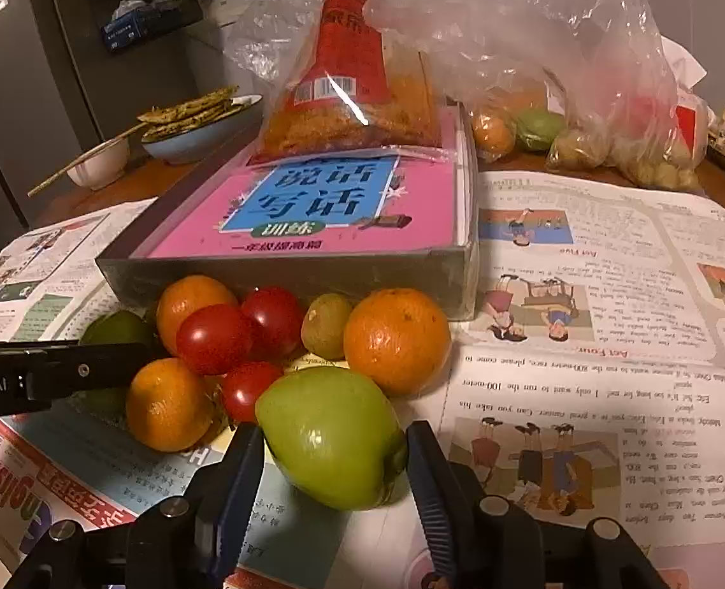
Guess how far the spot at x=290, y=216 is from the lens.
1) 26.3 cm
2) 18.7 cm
1)
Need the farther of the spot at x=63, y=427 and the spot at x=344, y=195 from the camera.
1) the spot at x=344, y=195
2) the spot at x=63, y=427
1)
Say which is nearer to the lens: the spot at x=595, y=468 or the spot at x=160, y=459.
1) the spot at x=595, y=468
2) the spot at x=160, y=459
1)
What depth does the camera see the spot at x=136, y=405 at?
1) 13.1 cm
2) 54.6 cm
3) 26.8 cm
1)
